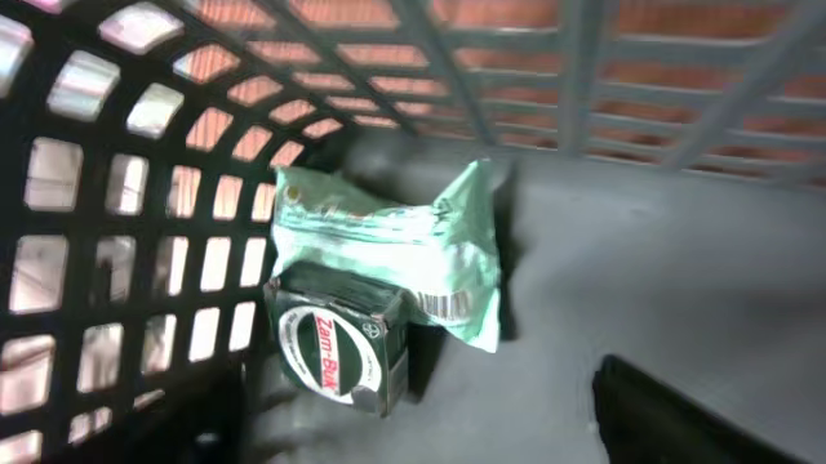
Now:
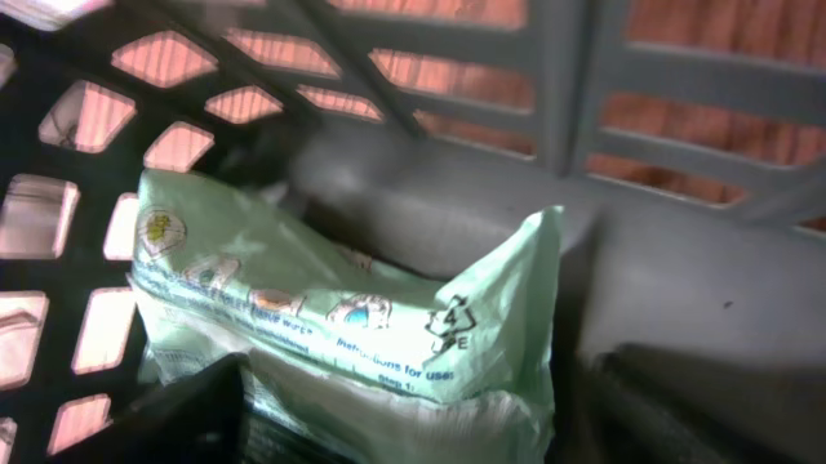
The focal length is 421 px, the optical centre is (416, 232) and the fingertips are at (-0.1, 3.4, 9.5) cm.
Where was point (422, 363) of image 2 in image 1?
[430, 229]
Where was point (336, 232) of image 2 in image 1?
[377, 191]
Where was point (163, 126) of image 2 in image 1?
[280, 144]
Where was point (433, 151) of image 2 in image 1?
[425, 142]
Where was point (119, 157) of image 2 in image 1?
[259, 163]
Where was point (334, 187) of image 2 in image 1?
[371, 167]
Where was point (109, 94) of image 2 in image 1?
[260, 131]
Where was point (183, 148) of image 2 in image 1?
[288, 155]
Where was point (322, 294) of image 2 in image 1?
[381, 210]
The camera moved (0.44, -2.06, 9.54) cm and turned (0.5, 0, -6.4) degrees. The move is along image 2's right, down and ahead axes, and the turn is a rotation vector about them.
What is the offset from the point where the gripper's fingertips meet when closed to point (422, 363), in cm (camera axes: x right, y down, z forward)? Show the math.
In image 1: (430, 229)
Lens distortion: small
With the camera's turn undone = (430, 229) rotated by (-0.5, 0, 6.4) degrees = (430, 234)
Disparity in y = 234 - 363 = -129 px
Pixels from centre = 234 - 232 = 2 px
Depth = (focal length * move down - pixels from centre * move ahead) / disparity = (421 * (-2.06) - 2 * 9.54) / (-129) = (-867.26 - 19.08) / (-129) = -886.34 / (-129) = 6.9 cm
Right of the camera = (x - centre x) * depth / focal length = (422 - 416) * 6.9 / 421 = 0.1 cm
Down from the camera = (y - centre y) * depth / focal length = (363 - 232) * 6.9 / 421 = 2.1 cm
From the fingertips = (right, down, depth) - fingertips = (0.1, 2.1, 6.9) - (-0.1, 3.4, 9.5) = (0.2, -1.3, -2.6) cm
Between the fingers? no
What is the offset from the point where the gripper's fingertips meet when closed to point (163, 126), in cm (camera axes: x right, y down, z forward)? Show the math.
In image 1: (280, 144)
Lens distortion: small
With the camera's turn undone = (280, 144) rotated by (-0.5, 0, 6.4) degrees = (291, 133)
Disparity in x = 291 - 163 = 128 px
Pixels from centre = 291 - 416 = -125 px
Depth = (focal length * move right - pixels from centre * move ahead) / disparity = (421 * 0.44 - (-125) * 9.54) / 128 = (185.24 - (-1192.5)) / 128 = 1377.74 / 128 = 10.8 cm
Right of the camera = (x - centre x) * depth / focal length = (163 - 416) * 10.8 / 421 = -6.5 cm
Down from the camera = (y - centre y) * depth / focal length = (126 - 232) * 10.8 / 421 = -2.7 cm
From the fingertips = (right, down, depth) - fingertips = (-6.5, -2.7, 10.8) - (-0.1, 3.4, 9.5) = (-6.4, -6.1, 1.3) cm
Between the fingers? no
